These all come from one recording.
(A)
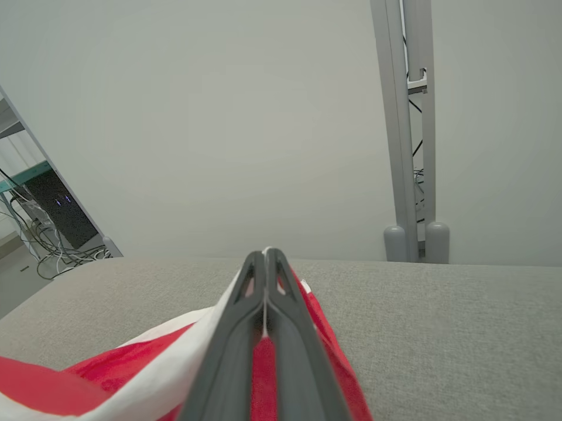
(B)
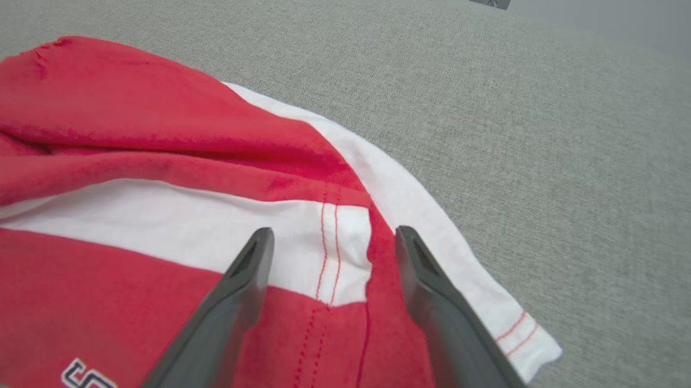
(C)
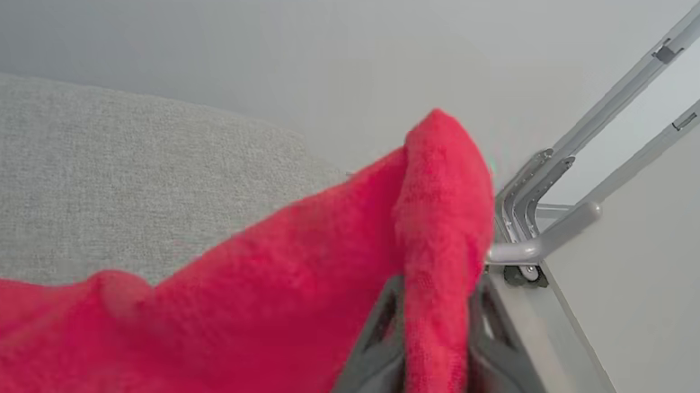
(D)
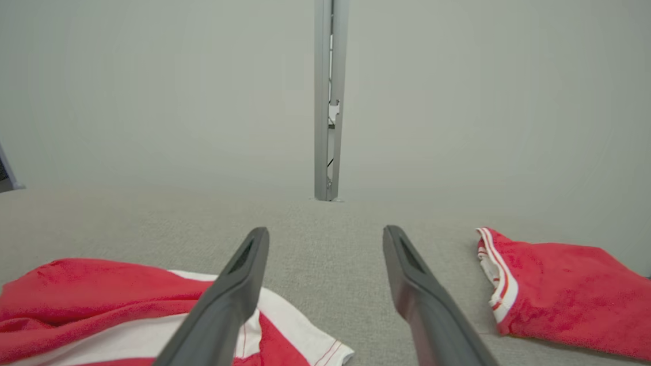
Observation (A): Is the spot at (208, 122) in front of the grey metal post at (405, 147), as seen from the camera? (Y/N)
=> N.
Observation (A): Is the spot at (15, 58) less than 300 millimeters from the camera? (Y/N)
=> N.
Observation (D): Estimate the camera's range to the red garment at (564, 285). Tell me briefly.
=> It's roughly 248 millimeters from the lens.
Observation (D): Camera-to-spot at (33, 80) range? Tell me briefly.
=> 760 millimeters.
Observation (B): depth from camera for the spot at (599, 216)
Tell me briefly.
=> Around 140 millimeters.
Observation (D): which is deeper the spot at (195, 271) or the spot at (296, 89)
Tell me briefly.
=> The spot at (296, 89) is the farther one.
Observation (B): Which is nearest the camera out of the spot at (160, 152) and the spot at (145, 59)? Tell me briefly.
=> It's the spot at (160, 152).
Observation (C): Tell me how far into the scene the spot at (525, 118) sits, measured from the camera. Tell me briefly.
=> About 743 millimeters.
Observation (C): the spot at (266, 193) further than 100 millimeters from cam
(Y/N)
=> Y.
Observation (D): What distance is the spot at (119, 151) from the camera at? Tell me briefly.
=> The depth is 807 millimeters.
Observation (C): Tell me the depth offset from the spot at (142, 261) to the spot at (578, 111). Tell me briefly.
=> The gap is 524 millimeters.
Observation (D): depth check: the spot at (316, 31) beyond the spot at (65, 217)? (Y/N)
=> Y.
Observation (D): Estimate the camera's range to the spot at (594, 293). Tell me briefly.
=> Estimated at 245 millimeters.
